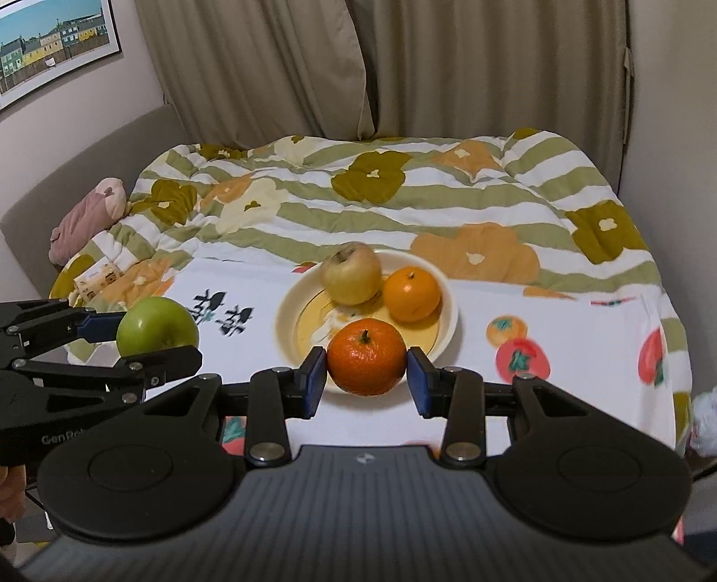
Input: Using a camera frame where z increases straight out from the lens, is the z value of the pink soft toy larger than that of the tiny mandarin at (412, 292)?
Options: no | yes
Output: yes
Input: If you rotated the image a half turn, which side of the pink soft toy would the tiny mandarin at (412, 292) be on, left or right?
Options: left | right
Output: left
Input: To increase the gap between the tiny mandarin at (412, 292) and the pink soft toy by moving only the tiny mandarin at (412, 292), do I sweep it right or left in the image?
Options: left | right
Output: right
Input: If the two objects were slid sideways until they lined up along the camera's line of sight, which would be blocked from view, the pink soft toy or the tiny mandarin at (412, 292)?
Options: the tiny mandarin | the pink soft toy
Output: the pink soft toy
